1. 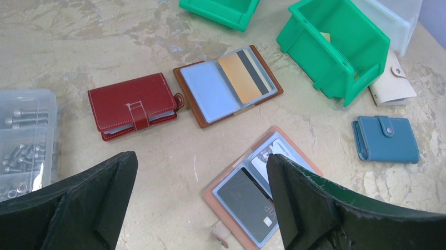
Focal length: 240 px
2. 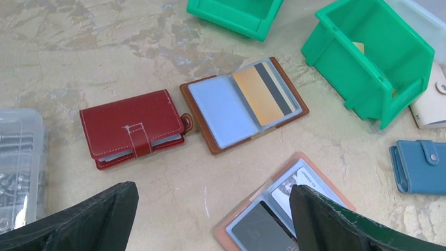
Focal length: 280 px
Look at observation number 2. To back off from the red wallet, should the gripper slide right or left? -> Right.
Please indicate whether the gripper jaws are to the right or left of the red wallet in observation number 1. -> Right.
